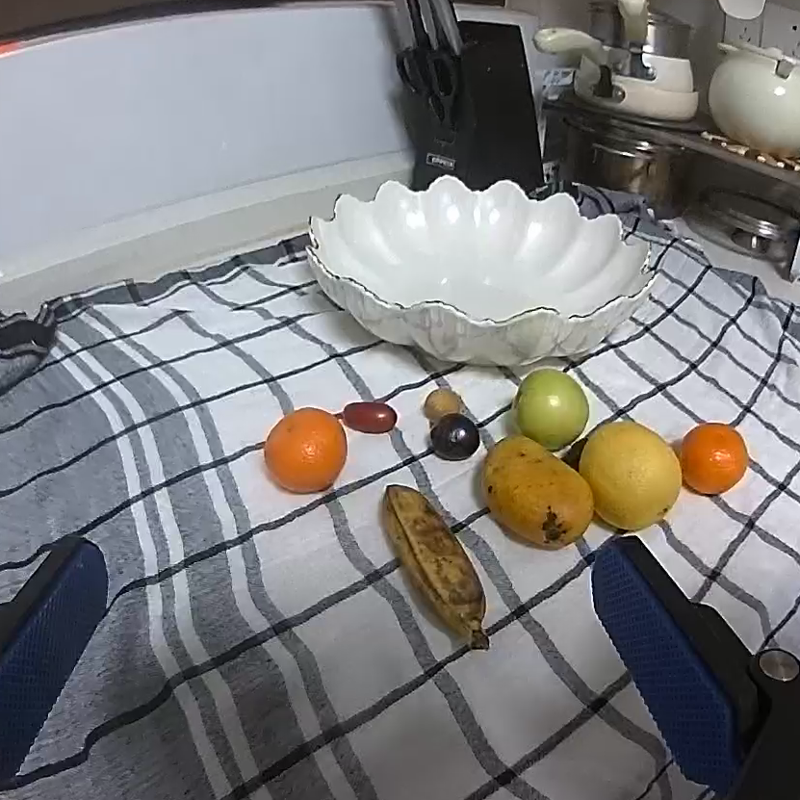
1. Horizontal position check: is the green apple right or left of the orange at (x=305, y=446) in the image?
right
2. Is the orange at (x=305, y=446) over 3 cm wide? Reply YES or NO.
YES.
